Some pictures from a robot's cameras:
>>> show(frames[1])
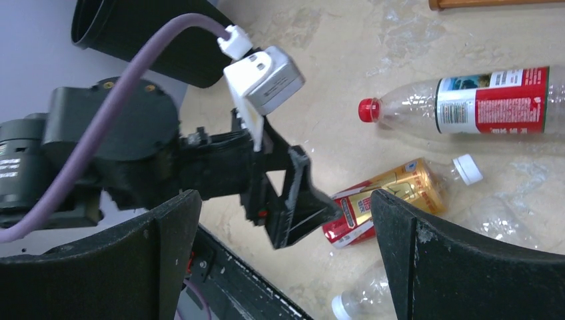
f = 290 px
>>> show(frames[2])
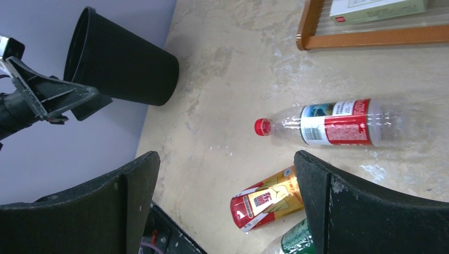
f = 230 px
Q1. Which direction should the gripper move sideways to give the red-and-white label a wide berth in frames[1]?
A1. Left

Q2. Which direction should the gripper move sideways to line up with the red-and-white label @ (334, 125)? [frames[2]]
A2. Right

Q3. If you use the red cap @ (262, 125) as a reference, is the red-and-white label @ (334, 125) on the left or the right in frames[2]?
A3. Right

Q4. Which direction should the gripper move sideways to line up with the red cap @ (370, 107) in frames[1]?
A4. Right

